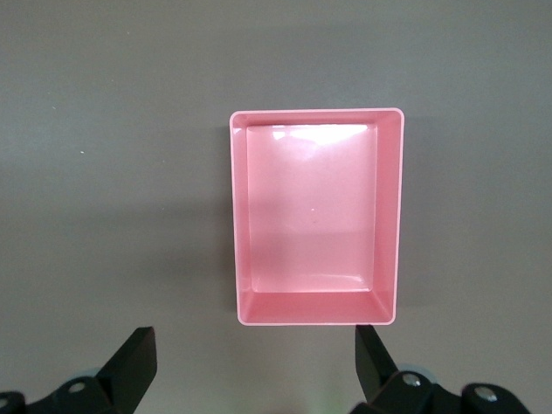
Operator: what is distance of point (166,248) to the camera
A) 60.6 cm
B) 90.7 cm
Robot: A
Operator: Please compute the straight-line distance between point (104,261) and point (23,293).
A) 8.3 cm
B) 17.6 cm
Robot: B
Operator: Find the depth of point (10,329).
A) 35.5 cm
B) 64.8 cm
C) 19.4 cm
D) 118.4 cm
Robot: B
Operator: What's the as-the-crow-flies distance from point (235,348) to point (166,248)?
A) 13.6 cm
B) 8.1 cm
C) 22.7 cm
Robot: C
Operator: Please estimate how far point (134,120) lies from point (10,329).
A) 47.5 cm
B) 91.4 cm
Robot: A
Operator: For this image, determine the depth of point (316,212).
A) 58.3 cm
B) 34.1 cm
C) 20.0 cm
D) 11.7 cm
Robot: A
